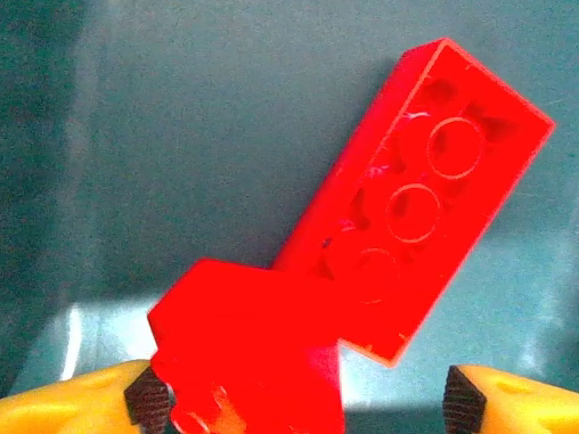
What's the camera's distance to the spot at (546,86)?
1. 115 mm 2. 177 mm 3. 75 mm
1
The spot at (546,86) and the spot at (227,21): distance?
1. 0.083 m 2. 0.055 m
1
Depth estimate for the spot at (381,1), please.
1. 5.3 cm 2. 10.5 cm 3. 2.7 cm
2
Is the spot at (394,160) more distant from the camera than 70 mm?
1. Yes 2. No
1
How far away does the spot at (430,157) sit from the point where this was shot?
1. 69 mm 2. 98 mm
2
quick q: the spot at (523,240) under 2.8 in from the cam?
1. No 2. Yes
1
